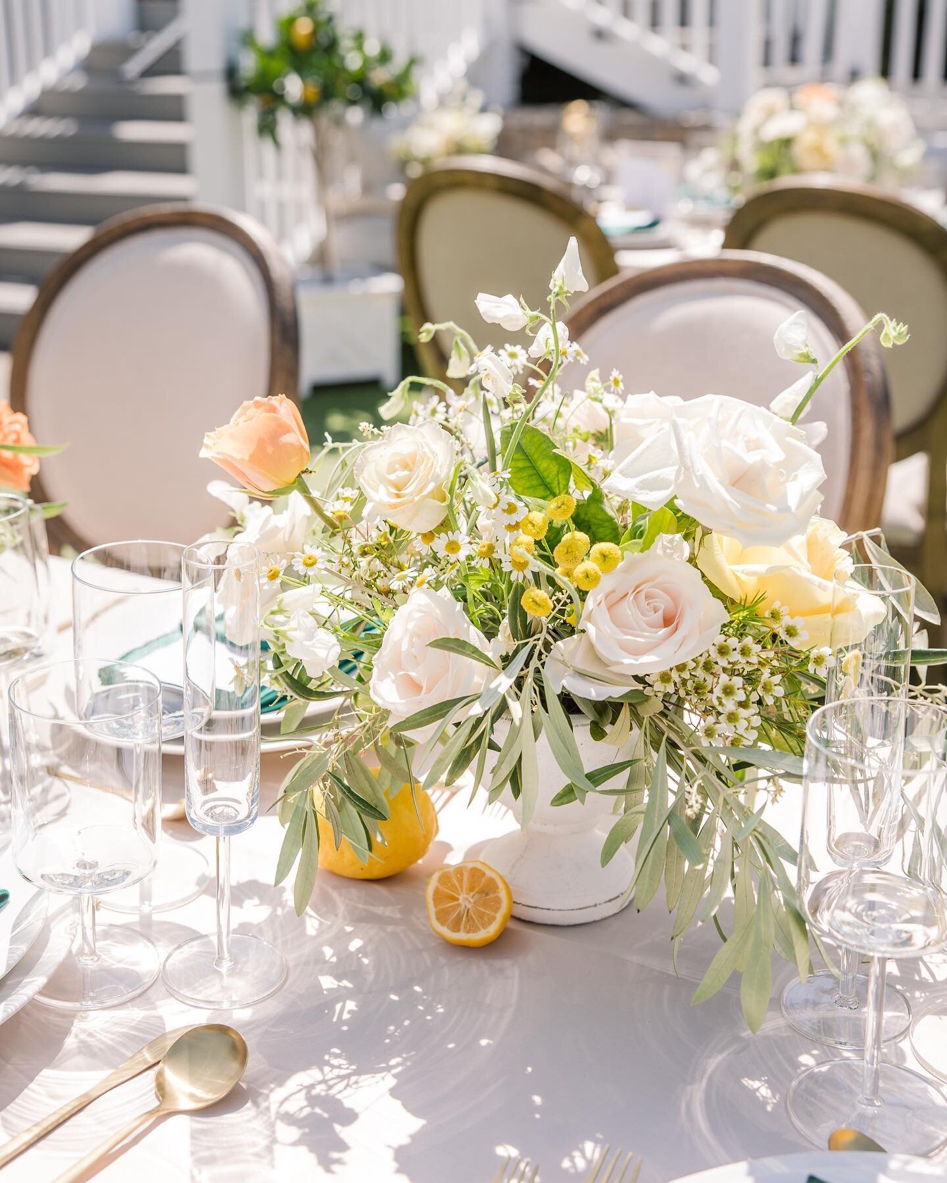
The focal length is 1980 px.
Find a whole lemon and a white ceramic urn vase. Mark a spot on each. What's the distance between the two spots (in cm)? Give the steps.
Whole lemon: pixel (396, 839), depth ≈ 113.6 cm
White ceramic urn vase: pixel (563, 845), depth ≈ 112.4 cm
Difference across the image ≈ 9.6 cm
Depth difference = 113.6 - 112.4 = 1.2 cm
Distance = √(difference across the image² + depth difference²) = √(9.6² + 1.2²) = 9.7 cm
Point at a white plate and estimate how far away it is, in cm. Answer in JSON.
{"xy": [272, 728], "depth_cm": 125.7}
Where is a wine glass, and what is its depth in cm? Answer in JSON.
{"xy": [848, 680], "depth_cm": 100.1}
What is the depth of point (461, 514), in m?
1.058
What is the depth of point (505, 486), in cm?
103.0
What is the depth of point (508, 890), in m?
1.096
